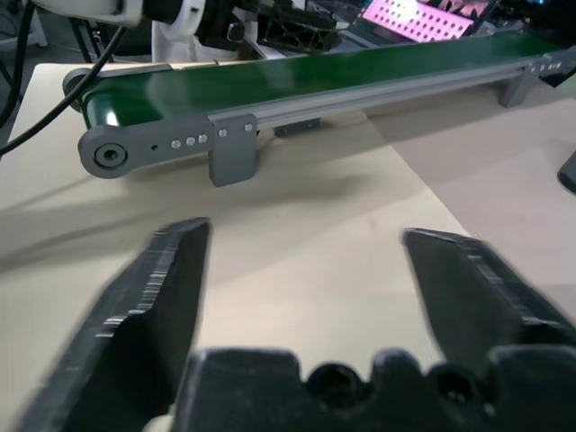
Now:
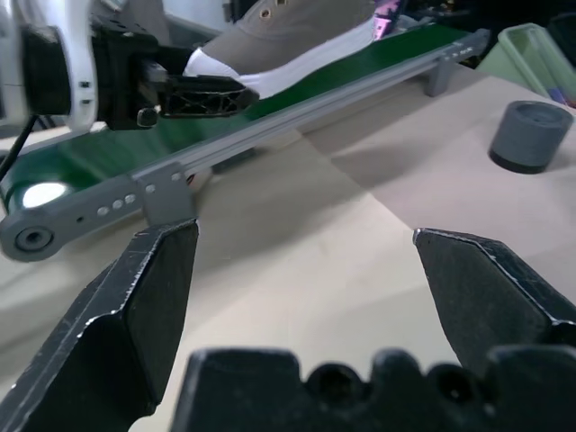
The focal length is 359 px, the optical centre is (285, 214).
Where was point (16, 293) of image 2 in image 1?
[79, 205]
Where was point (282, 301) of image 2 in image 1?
[327, 269]
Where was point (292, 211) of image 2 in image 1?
[348, 188]
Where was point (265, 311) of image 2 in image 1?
[310, 274]
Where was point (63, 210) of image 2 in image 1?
[141, 134]
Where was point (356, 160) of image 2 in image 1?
[418, 153]
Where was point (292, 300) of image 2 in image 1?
[337, 270]
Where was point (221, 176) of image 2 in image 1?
[283, 140]
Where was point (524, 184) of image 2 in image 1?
out of view
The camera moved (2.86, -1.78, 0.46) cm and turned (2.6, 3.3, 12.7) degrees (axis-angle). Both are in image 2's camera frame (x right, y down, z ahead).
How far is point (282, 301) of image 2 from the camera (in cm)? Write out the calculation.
Same point in image 1: (327, 269)
Lens distortion: small
Corrected for the turn = (327, 269) rotated by (-2.6, -3.3, -12.7) degrees = (319, 277)
Disparity in x = 319 - 282 = 37 px
Pixels from centre = 319 - 285 = 34 px
Depth = (focal length * move right - pixels from centre * move ahead) / disparity = (359 * 2.86 - 34 * 0.46) / 37 = (1026.74 - 15.64) / 37 = 1011.1 / 37 = 27.3 cm
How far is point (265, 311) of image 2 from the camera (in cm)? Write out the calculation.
Same point in image 1: (310, 274)
Lens distortion: small
Corrected for the turn = (310, 274) rotated by (-2.6, -3.3, -12.7) degrees = (304, 286)
Disparity in x = 304 - 265 = 39 px
Pixels from centre = 304 - 285 = 19 px
Depth = (focal length * move right - pixels from centre * move ahead) / disparity = (359 * 2.86 - 19 * 0.46) / 39 = (1026.74 - 8.74) / 39 = 1018 / 39 = 26.1 cm
